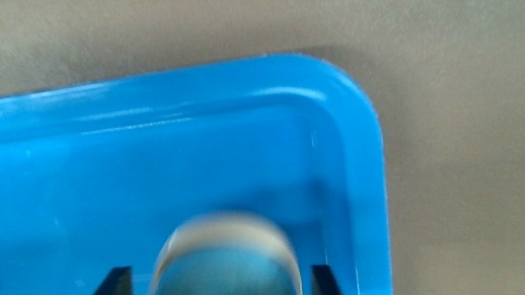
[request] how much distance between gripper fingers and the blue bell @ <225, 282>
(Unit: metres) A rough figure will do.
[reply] 0.02m
